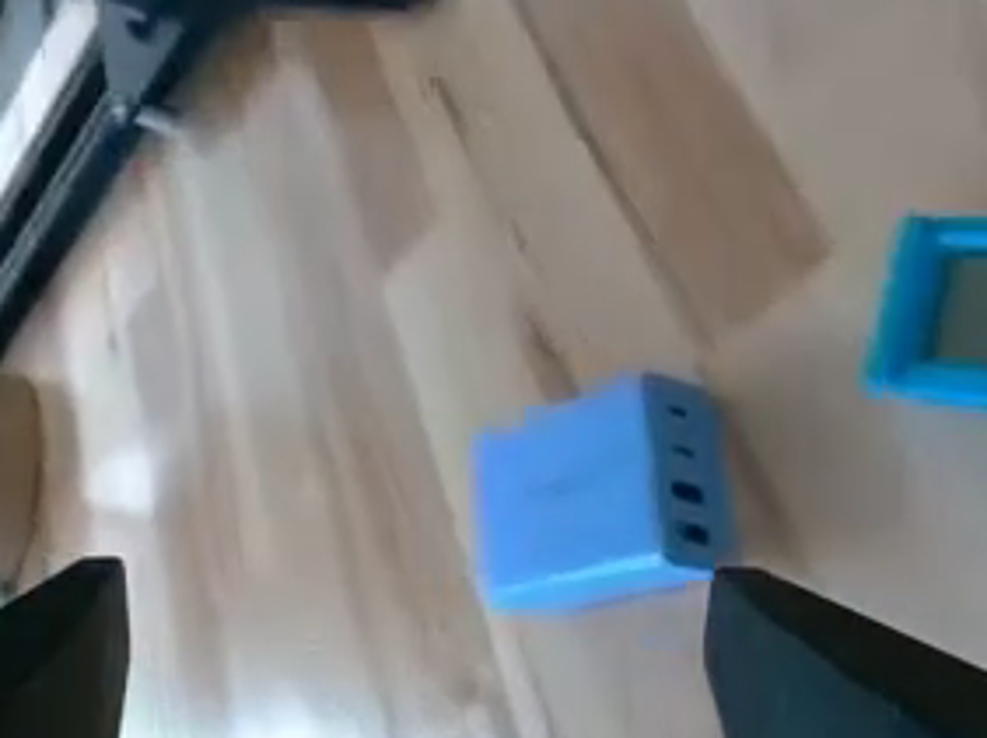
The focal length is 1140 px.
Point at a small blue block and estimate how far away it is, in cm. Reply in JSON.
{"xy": [607, 515], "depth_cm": 25.5}
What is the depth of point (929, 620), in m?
0.219
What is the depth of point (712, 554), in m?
0.252
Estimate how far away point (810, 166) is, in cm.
25.8
